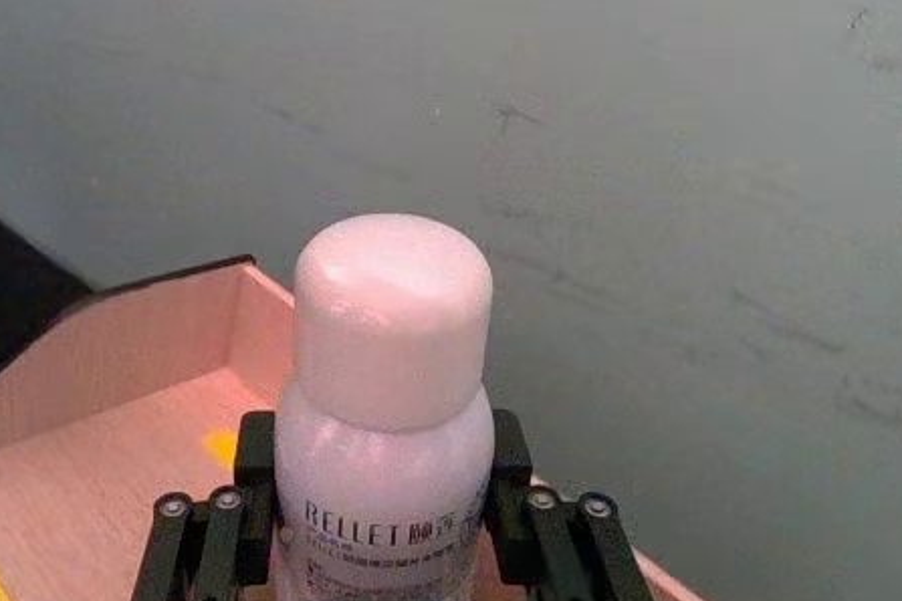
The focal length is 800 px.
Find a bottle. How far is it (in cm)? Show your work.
Pixel: (384, 432)
Edge pixels: (277, 414), (491, 414)
Span in the image = 491 - 277 = 214 px
Real span ≈ 3.8 cm
Depth = focal length · real span / span in the image = 800 · 3.8 / 214 = 14.2 cm
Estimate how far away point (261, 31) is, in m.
0.412
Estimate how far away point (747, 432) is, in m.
0.300
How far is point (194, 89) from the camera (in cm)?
45.4
